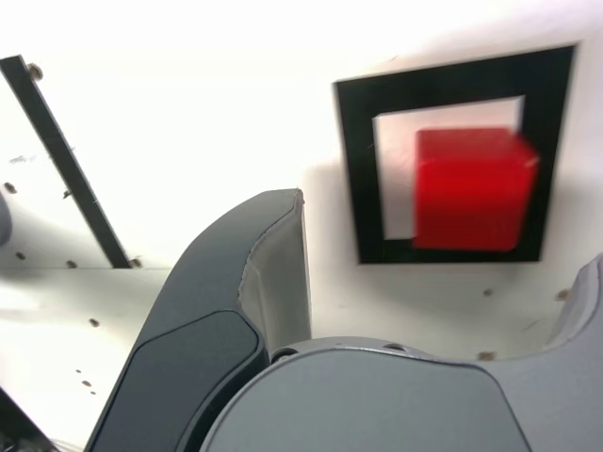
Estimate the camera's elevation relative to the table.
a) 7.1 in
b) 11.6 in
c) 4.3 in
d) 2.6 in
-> a
